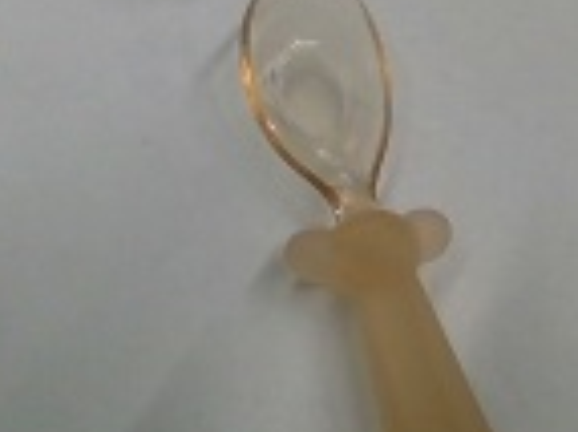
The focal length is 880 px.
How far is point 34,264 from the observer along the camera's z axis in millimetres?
147

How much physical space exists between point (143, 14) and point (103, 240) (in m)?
0.055

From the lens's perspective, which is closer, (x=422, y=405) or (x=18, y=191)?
(x=422, y=405)

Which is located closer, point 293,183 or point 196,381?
point 196,381

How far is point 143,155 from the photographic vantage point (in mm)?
161

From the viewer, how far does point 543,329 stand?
0.150m

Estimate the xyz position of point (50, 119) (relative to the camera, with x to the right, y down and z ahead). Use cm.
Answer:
(-4.5, -1.8, 16.3)

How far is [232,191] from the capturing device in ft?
0.521

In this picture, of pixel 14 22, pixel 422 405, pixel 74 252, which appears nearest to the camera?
pixel 422 405

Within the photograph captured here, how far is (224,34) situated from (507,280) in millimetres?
75

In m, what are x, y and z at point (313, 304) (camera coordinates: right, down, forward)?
(0.004, 0.015, 0.148)

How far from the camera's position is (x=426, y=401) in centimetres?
12.7

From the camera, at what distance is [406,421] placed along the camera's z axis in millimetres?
126

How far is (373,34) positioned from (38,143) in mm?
73

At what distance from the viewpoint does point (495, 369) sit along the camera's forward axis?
0.145 metres

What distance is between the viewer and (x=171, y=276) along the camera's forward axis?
14.8 cm

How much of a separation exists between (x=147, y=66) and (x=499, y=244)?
0.076 meters

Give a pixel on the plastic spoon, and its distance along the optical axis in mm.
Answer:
[381,276], 142 mm
